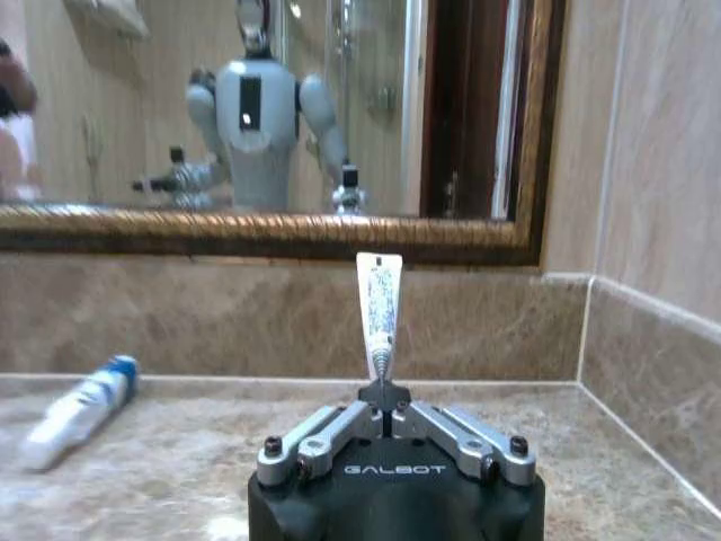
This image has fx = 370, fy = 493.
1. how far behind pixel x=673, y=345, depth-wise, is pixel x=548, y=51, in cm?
7.7 cm
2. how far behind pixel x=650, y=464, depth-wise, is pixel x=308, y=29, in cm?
7.2 cm
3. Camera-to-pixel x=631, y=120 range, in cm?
47.5 cm
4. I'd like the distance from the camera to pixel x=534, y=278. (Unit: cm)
52.7 cm
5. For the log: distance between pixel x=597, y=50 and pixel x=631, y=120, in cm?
8.6 cm
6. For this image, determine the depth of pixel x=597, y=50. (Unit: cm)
49.5 cm
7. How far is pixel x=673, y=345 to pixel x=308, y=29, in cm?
51.0 cm
